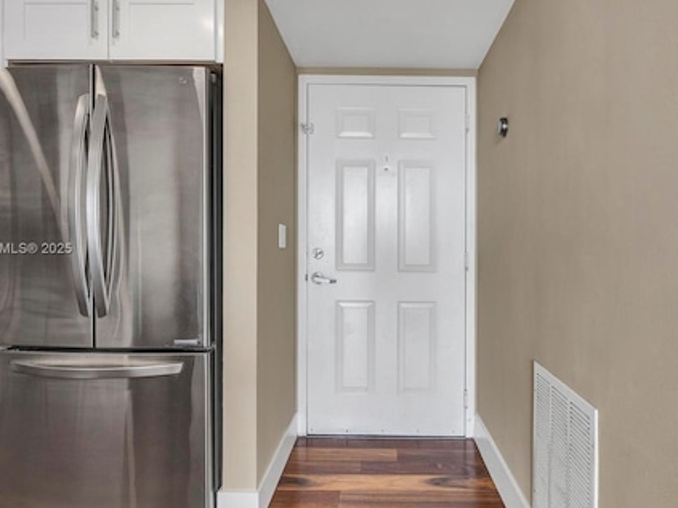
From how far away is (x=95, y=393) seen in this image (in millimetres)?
2124

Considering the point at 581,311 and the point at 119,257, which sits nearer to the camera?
the point at 581,311

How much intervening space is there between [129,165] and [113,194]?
13 cm

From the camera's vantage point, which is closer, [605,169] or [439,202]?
[605,169]

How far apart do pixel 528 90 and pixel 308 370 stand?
2.05 meters

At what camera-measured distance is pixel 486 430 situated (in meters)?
2.80

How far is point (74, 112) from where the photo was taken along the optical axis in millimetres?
2108

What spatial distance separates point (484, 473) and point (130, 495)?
166 centimetres

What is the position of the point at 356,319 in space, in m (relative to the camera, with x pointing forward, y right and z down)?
(3.20, 0.12, 0.40)

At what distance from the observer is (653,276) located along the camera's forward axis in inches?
41.7

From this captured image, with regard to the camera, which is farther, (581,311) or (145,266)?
(145,266)

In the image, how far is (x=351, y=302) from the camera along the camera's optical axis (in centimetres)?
320

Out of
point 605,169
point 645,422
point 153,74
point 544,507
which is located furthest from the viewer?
point 153,74

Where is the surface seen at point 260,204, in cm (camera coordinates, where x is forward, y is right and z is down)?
(223, -33, -21)

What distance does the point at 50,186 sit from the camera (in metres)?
2.13

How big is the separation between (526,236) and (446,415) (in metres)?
1.57

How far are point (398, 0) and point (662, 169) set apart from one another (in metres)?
1.56

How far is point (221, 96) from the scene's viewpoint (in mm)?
2185

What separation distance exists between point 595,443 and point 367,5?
6.35 ft

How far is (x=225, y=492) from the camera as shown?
220 cm

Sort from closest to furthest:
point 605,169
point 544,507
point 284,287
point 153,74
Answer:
point 605,169
point 544,507
point 153,74
point 284,287

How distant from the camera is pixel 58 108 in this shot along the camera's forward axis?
6.95 ft

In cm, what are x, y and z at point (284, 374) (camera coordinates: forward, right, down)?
(288, -29, 66)
